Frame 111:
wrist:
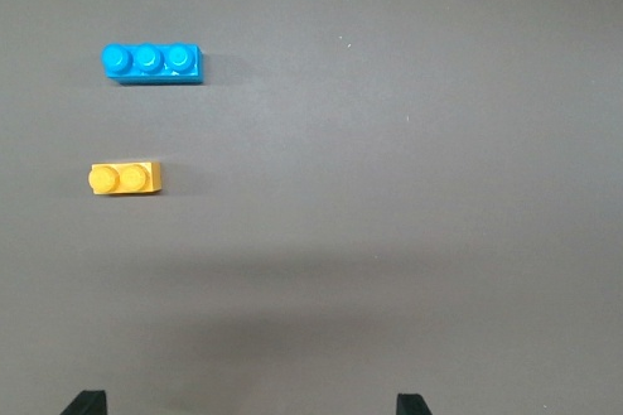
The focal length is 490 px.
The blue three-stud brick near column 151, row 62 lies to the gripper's left.
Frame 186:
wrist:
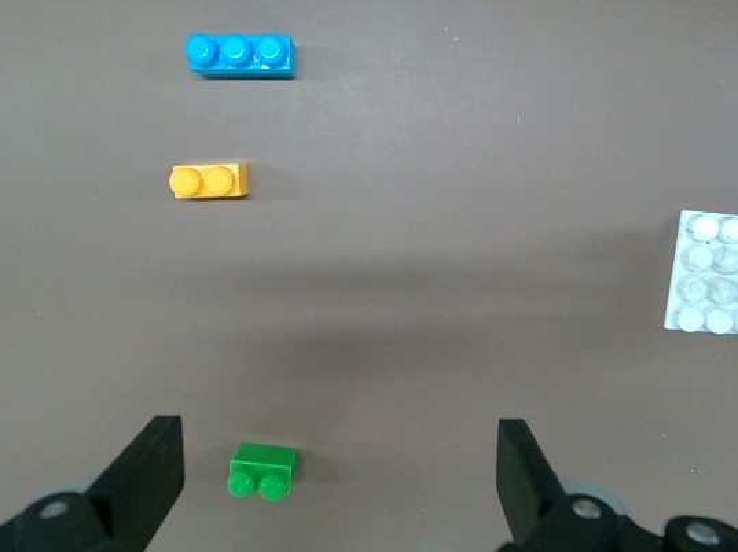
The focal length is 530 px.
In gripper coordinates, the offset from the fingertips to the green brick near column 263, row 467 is 4.1 inches to the left, 8.3 inches down and 13.9 inches forward.
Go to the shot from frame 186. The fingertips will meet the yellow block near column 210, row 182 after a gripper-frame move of 5.7 inches to the left, 3.0 inches up and 13.2 inches forward.
